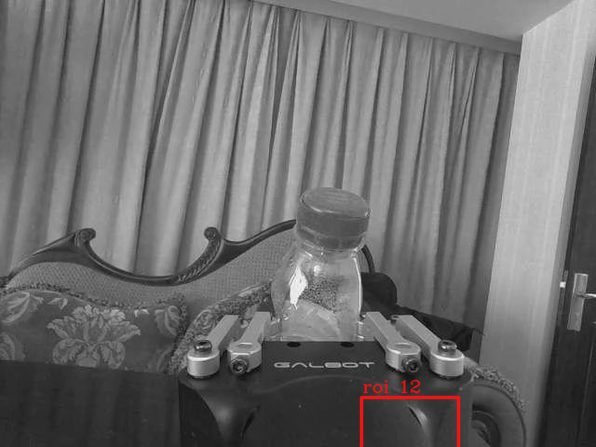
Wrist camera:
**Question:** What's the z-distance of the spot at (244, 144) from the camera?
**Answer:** Roughly 222 cm

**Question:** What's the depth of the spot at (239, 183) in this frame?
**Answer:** Roughly 221 cm

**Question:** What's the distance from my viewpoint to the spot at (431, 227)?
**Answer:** Roughly 238 cm

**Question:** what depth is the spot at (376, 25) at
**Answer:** Roughly 232 cm

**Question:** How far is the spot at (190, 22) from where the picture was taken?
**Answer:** Roughly 218 cm

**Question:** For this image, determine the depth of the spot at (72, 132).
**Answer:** Roughly 211 cm

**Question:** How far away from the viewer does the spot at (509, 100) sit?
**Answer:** Roughly 242 cm

